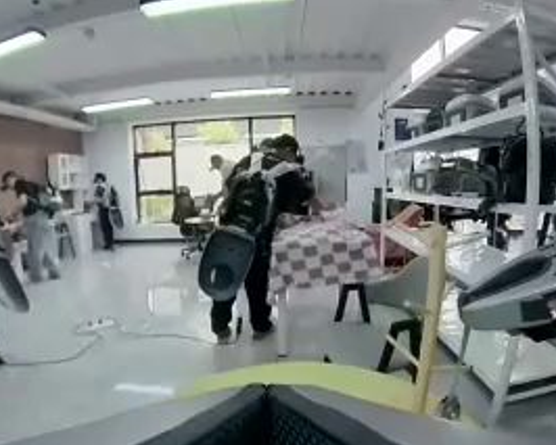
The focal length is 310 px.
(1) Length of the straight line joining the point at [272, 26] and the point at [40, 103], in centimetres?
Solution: 371
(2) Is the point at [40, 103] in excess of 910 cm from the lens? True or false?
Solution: false
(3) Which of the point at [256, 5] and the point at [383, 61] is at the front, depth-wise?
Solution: point at [256, 5]
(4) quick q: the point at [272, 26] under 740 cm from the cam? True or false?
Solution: true
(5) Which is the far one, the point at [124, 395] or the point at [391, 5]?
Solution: point at [391, 5]
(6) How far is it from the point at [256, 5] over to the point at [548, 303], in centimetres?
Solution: 328
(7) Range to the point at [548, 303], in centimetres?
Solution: 21
